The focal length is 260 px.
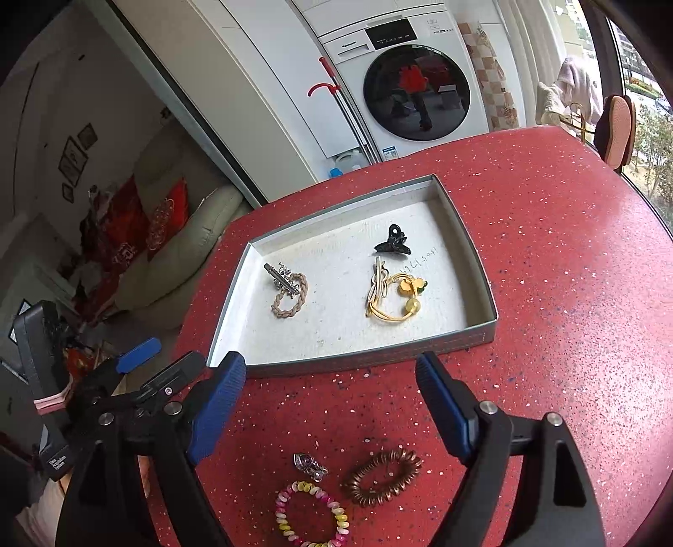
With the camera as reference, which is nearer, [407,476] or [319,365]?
[407,476]

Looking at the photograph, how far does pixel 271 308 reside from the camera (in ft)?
1.057

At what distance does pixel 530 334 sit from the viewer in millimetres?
161

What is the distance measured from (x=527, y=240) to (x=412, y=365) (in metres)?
0.177

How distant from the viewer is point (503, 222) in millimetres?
234

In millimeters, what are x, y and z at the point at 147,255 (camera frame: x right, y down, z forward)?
(-1065, -186, 1241)

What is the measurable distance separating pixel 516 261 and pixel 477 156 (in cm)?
22.1

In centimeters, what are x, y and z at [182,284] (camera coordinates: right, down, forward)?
(-70.0, -1.3, 109.7)

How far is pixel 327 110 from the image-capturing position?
40.45 inches

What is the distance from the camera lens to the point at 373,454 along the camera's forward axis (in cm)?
16.9

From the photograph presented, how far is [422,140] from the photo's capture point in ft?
3.461

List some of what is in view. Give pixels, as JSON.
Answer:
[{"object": "copper coil tie", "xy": [382, 476]}]

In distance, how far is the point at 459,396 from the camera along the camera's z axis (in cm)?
7.7

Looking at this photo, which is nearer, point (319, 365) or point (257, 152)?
point (319, 365)

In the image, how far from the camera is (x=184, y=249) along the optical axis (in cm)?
95.9

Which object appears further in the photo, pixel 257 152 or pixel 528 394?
pixel 257 152

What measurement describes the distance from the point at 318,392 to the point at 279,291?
5.95 inches

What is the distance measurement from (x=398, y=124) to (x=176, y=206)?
123.9 cm
